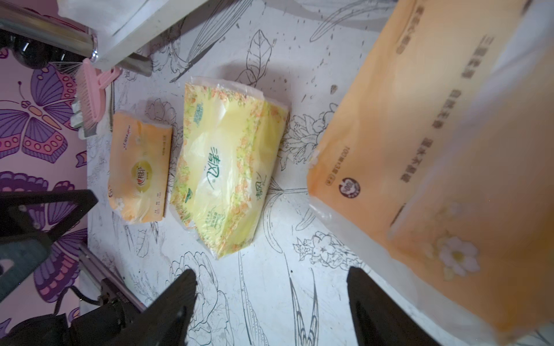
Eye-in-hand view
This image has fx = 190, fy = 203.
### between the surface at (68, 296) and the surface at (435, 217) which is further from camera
surface at (68, 296)

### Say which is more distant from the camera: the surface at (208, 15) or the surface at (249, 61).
surface at (208, 15)

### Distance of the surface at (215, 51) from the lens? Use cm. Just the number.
21.7

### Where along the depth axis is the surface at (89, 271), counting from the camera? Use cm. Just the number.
50.0

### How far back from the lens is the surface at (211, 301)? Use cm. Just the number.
22.7

